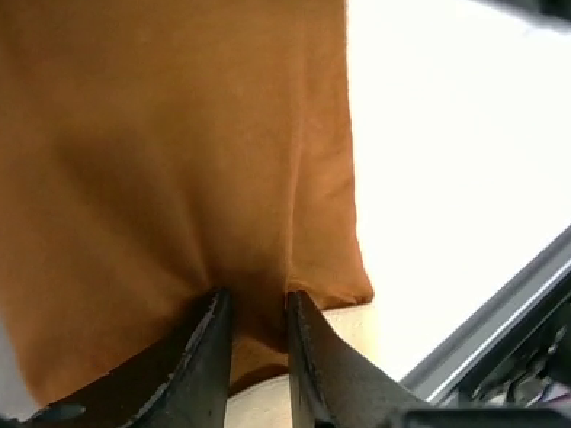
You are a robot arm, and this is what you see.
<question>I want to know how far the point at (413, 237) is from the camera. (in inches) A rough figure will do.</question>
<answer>approx. 8 inches</answer>
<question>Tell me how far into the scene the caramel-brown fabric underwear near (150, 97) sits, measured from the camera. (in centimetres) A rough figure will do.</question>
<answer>approx. 11 centimetres</answer>
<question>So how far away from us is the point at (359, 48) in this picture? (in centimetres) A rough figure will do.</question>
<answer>approx. 16 centimetres</answer>
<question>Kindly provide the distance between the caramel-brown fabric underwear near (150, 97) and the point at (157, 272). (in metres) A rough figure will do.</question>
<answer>approx. 0.04 metres</answer>
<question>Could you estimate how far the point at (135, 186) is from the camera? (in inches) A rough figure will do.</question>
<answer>approx. 5 inches</answer>
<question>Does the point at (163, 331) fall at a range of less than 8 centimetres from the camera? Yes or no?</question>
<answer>no</answer>
